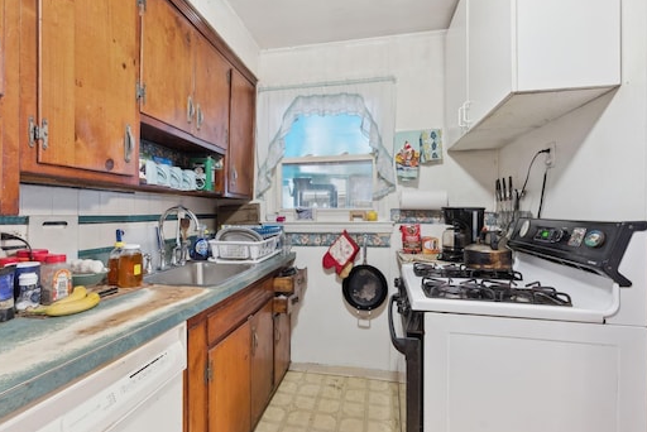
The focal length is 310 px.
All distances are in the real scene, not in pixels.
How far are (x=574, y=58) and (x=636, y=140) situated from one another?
0.33 m

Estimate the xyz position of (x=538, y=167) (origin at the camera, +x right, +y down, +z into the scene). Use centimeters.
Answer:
(111, -25, 167)

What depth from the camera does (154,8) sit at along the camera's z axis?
1349 mm

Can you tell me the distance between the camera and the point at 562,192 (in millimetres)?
1449

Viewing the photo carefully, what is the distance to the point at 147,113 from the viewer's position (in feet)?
4.29

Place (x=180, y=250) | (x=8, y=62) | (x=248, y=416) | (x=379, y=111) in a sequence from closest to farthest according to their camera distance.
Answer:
1. (x=8, y=62)
2. (x=248, y=416)
3. (x=180, y=250)
4. (x=379, y=111)

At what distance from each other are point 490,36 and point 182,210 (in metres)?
1.73

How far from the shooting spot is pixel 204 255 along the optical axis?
1924 millimetres

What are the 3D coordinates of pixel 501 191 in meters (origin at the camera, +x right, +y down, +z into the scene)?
(1.17, -0.16, 2.13)

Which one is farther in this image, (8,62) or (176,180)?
(176,180)

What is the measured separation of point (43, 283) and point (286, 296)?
1.29 m

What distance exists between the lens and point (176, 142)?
169 cm

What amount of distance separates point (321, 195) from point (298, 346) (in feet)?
3.97

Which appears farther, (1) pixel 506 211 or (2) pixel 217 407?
(1) pixel 506 211

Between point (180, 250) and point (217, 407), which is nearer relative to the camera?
point (217, 407)

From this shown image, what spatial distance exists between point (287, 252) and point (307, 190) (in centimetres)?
53

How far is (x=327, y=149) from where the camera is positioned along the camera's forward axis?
8.07ft

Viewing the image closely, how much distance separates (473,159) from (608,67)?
3.86 ft

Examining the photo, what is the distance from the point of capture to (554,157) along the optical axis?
1518 mm

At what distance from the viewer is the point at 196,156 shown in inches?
80.1

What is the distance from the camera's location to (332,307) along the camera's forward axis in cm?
241

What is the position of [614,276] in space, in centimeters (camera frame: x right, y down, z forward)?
(86, 18, 97)

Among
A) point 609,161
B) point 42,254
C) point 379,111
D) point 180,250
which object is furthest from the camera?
point 379,111
